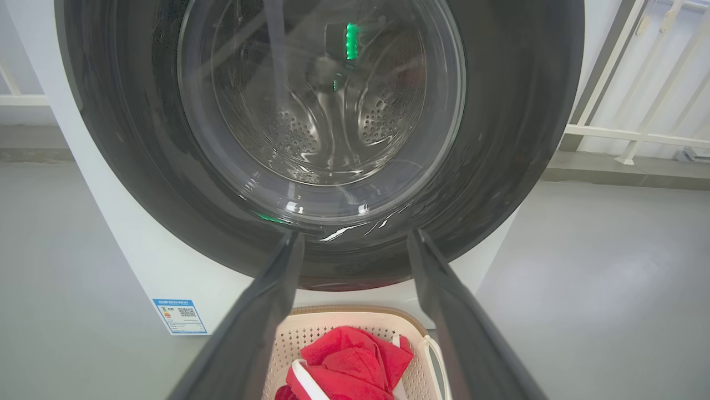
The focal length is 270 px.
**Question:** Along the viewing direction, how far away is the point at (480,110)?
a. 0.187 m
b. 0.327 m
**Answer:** b

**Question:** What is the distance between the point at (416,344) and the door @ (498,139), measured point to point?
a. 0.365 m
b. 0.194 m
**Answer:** a

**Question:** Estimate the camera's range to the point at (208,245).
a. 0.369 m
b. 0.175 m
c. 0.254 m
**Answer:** a

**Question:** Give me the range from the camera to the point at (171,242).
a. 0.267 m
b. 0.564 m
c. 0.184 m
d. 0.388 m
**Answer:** d

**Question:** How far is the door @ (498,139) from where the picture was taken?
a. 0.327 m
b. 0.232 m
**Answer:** a

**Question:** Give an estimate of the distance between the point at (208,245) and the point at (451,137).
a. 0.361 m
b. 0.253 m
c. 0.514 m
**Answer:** a

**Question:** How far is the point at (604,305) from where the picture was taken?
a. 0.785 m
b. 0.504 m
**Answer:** a

